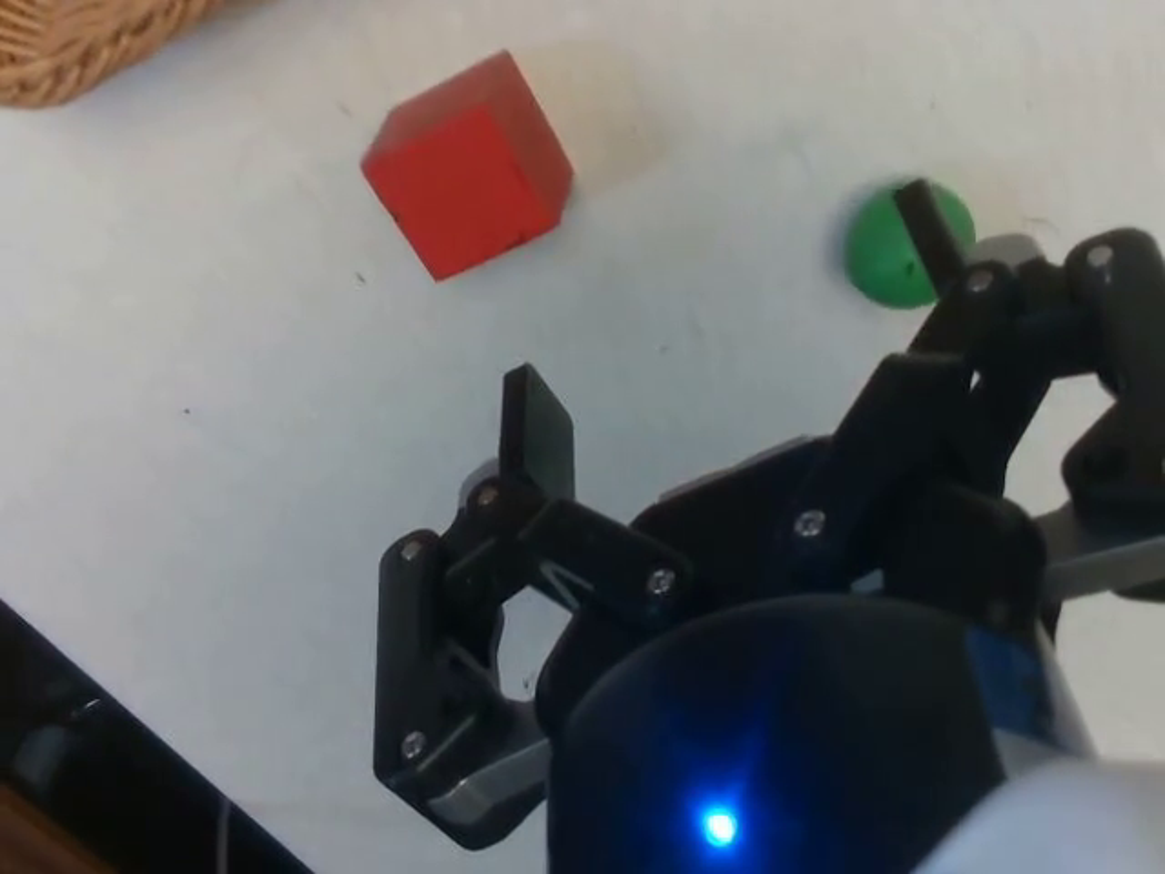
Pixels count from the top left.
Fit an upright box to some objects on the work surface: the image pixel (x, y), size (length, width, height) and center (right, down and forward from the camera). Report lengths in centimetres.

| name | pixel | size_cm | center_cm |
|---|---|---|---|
| red cube | [470, 168] | [5.1, 5.0, 5.0] | [-3.7, -9.6, 38.3] |

